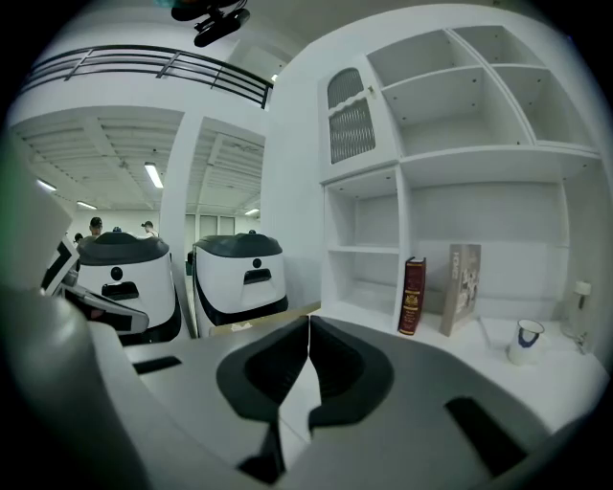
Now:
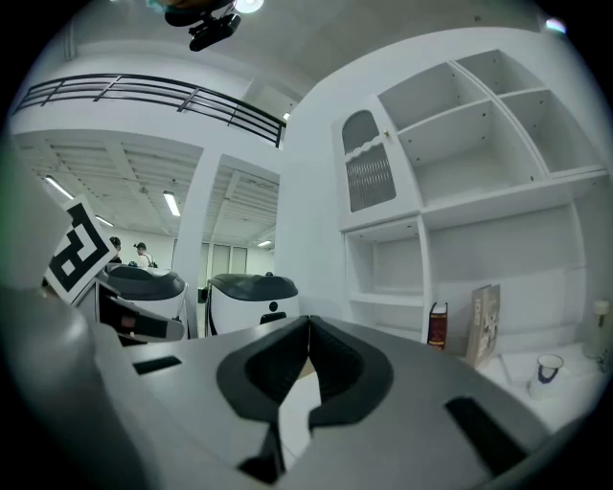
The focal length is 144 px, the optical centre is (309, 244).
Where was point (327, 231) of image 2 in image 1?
[311, 190]
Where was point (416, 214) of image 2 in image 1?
[394, 164]
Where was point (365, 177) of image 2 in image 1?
[347, 130]
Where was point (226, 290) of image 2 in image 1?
[210, 249]
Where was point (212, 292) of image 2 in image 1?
[197, 254]
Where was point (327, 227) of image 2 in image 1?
[311, 186]
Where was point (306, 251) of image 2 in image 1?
[291, 212]
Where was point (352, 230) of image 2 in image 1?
[332, 181]
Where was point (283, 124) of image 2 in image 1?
[270, 85]
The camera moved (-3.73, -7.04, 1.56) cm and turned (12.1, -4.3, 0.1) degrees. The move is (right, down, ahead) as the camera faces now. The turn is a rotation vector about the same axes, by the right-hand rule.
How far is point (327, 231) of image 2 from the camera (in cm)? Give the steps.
Match in image 1: (311, 190)
Lens distortion: small
With the camera's turn undone = (311, 190) rotated by (-12.1, 4.3, -0.1) degrees = (321, 222)
Parallax in y = 222 − 231 = -9 px, too small to triangulate
Depth by eye ≈ 102.5 cm
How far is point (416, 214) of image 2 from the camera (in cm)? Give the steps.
Match in image 1: (394, 164)
Lens distortion: too large to triangulate
Depth by eye ≈ 36.9 cm
